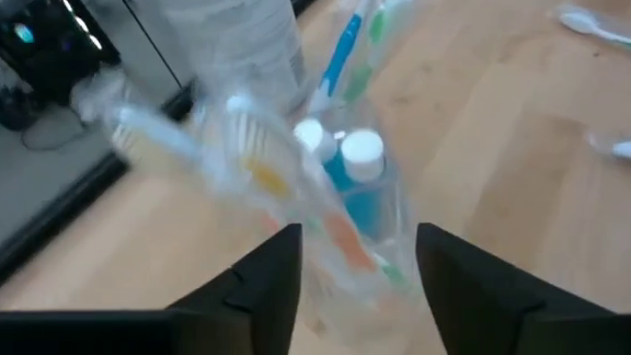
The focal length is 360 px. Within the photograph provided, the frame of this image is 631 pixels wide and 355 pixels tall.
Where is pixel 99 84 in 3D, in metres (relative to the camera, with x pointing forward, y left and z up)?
(2.099, 1.271, 0.546)

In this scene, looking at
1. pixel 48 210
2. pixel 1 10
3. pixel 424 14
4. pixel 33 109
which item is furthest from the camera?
pixel 33 109

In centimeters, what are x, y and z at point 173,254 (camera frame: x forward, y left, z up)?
(28.8, 11.4, -6.2)

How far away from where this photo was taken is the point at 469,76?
13.28 inches

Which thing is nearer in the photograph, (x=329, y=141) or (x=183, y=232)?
(x=329, y=141)

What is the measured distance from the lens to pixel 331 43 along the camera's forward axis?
415 mm

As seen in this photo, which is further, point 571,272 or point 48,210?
point 48,210

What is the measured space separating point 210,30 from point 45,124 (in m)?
2.21

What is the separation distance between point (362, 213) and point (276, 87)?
6.60 inches

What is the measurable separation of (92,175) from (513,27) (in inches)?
17.68

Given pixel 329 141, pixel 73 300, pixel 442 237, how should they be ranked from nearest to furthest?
pixel 442 237 → pixel 329 141 → pixel 73 300

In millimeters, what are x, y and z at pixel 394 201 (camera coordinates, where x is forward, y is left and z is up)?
(271, -61, -18)

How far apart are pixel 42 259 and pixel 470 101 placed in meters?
0.40

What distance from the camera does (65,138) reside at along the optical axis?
1856 millimetres

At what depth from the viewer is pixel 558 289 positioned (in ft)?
0.21

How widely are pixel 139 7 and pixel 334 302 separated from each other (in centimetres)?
307.2

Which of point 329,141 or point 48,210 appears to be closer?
point 329,141

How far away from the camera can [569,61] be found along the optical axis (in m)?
0.32

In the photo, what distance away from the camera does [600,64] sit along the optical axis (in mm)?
312

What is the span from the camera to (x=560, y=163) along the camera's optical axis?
0.862ft

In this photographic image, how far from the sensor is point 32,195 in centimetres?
164.9

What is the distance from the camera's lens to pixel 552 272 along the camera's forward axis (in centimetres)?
22.0

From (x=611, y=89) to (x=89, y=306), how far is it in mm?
463
